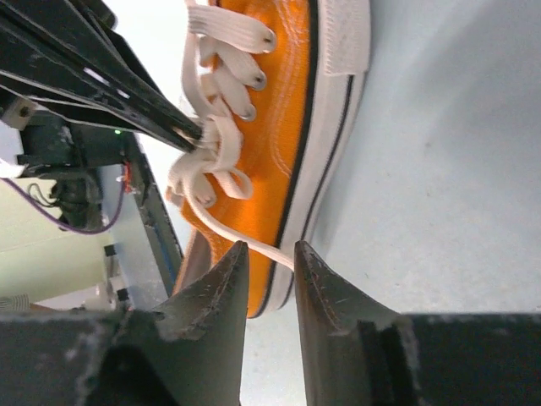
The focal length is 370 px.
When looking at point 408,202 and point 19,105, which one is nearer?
point 408,202

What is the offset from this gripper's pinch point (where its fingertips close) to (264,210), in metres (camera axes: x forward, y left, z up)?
(0.034, 0.003, 0.014)

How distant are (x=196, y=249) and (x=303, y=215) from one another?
66 millimetres

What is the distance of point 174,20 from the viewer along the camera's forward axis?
329 mm

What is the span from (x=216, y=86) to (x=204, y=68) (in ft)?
0.034

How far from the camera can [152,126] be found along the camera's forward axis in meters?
0.159

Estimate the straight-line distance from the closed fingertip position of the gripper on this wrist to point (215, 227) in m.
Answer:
0.039

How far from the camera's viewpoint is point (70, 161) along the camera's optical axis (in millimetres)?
499

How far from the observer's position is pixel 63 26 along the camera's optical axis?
0.136 meters

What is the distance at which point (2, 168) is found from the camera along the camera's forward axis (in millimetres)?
440

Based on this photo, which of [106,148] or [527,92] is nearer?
[527,92]

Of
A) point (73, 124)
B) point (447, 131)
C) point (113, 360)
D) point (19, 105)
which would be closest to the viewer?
point (113, 360)

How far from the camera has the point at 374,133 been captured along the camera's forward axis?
0.164m

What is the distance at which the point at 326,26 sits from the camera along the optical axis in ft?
0.444

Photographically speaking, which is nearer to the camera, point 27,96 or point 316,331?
point 316,331

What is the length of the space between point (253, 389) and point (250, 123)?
11.04 inches

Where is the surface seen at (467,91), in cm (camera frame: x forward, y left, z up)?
(12.5, -6.9, 3.9)

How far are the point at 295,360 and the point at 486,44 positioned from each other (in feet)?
0.756

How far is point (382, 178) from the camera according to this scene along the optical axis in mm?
165

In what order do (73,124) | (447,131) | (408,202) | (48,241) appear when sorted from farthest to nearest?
1. (48,241)
2. (73,124)
3. (408,202)
4. (447,131)

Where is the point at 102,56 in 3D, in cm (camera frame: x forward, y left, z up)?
(14.4, 6.7, 5.8)

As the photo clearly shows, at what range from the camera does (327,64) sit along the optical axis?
143 millimetres

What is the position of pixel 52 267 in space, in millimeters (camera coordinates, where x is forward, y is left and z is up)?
(1862, 1120, -333)

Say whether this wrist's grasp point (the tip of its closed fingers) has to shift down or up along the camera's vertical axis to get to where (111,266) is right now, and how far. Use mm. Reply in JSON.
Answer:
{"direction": "down", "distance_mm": 152}

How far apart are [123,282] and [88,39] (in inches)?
34.92

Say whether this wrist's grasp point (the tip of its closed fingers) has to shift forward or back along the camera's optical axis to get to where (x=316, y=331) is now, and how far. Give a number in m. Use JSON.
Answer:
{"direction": "back", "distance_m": 0.071}

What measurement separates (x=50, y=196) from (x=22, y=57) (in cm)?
92.6
